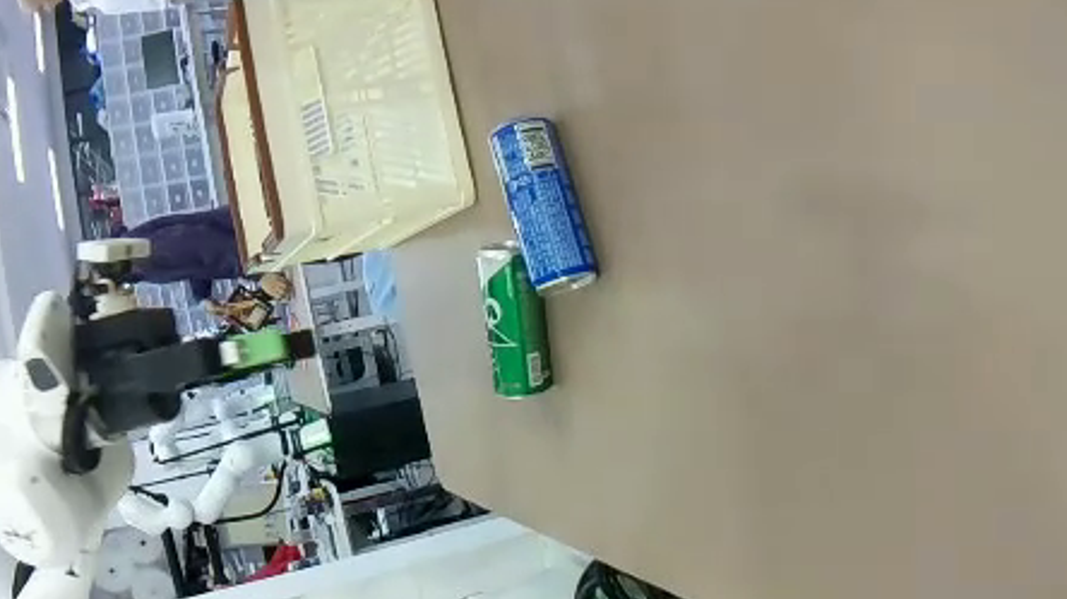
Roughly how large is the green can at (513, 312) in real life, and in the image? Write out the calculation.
True size ≈ 13.1 cm
Opposite edges: (504, 244), (525, 396)
Size in pixels = √((525 − 504)² + (396 − 244)²) = 153 px
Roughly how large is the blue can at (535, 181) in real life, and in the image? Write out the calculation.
True size ≈ 13.2 cm
Opposite edges: (517, 121), (568, 287)
Size in pixels = √((568 − 517)² + (287 − 121)²) = 174 px
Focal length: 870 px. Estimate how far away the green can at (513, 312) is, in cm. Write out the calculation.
Distance from the camera = focal length × true size ÷ size in pixels = 870 × 13.1 ÷ 153 = 74.5 cm
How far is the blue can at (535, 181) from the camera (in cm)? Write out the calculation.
Distance from the camera = focal length × true size ÷ size in pixels = 870 × 13.2 ÷ 174 = 66.0 cm
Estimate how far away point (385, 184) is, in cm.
81.3
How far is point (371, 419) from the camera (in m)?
3.315
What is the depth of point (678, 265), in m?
0.524
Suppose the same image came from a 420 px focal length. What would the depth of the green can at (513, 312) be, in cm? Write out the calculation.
Distance from the camera = focal length × true size ÷ size in pixels = 420 × 13.1 ÷ 153 = 36.0 cm
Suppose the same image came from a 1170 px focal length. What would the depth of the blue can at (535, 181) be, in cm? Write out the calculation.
Distance from the camera = focal length × true size ÷ size in pixels = 1170 × 13.2 ÷ 174 = 88.8 cm
